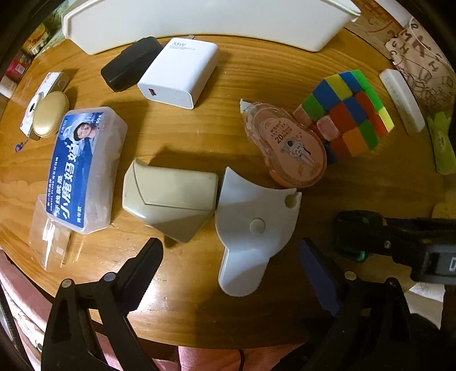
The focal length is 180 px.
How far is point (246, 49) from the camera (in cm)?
14.2
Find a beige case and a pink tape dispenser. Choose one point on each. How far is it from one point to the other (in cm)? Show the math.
Beige case: pixel (170, 199), depth ≈ 10.3 cm
Pink tape dispenser: pixel (288, 148), depth ≈ 11.7 cm
Gap in the image plane ≈ 8.5 cm
Depth gap = 11.7 − 10.3 = 1.4 cm
Distance = √(gap in the image plane² + depth gap²) = √(8.5² + 1.4²) = 8.6 cm
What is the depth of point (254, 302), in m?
0.131
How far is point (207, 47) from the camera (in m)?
0.110
